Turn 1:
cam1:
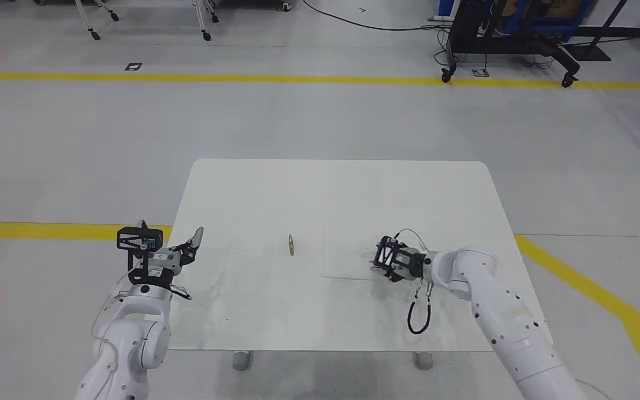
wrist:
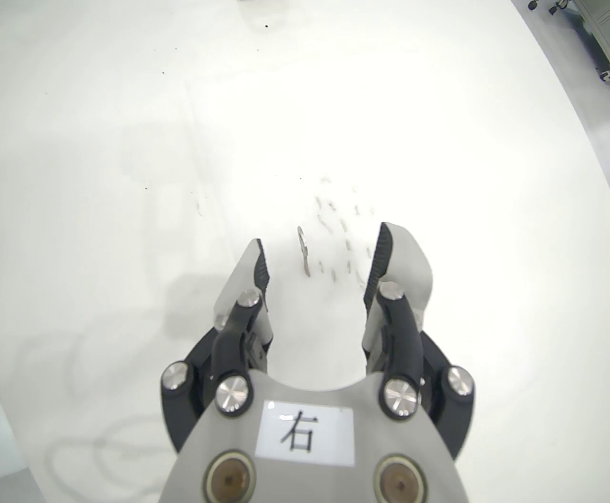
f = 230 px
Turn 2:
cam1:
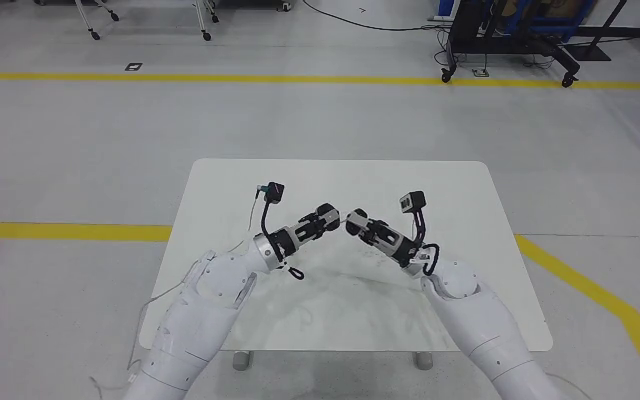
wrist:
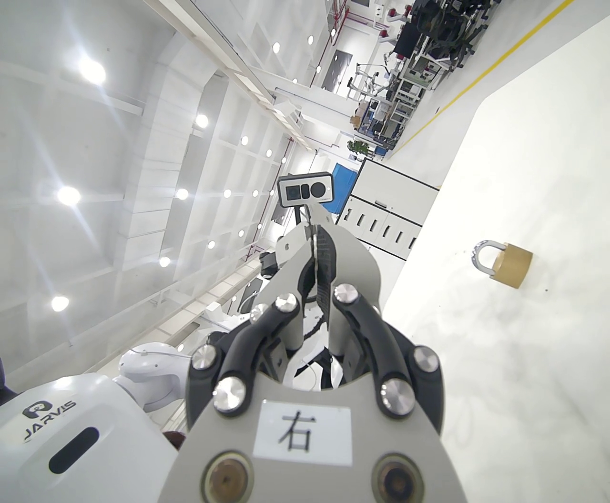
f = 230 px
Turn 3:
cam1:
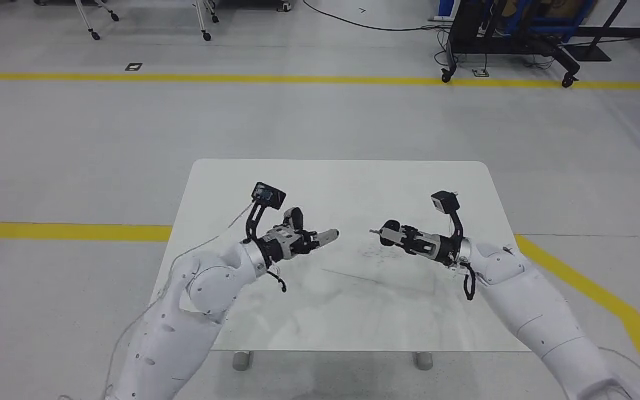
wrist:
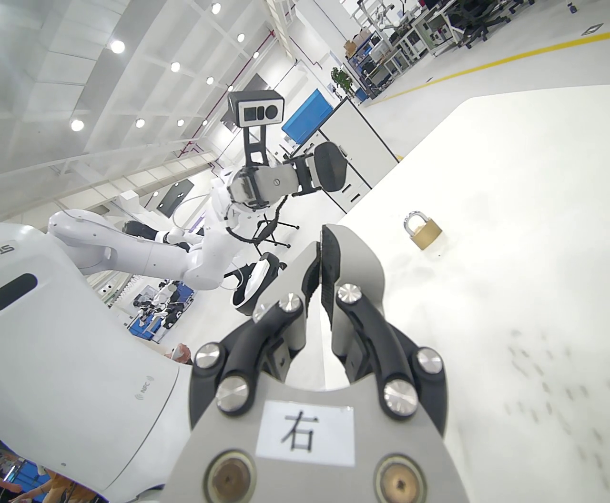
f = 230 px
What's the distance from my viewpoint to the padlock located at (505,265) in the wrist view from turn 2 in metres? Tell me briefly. 0.247 metres from the camera.
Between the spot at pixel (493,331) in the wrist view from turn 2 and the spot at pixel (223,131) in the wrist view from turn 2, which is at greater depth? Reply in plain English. Probably the spot at pixel (223,131) in the wrist view from turn 2.
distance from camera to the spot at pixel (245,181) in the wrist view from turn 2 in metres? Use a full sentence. The spot at pixel (245,181) in the wrist view from turn 2 sits about 5.611 metres away.
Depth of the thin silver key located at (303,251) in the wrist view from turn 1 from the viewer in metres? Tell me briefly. Roughly 0.148 metres from the viewpoint.
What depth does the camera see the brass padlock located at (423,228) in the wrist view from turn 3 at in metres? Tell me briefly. Approximately 0.354 metres.
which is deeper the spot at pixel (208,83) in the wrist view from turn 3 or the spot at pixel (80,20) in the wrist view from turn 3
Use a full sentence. The more distant is the spot at pixel (208,83) in the wrist view from turn 3.
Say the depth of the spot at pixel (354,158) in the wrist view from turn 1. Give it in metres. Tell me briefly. It's 0.166 metres away.
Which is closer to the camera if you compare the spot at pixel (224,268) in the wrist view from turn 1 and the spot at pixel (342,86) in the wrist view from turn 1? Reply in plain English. The spot at pixel (224,268) in the wrist view from turn 1.
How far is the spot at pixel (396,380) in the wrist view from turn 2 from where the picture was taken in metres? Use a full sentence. The camera is 0.060 metres from the spot at pixel (396,380) in the wrist view from turn 2.
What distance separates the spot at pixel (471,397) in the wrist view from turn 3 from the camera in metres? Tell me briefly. Depth: 0.195 metres.
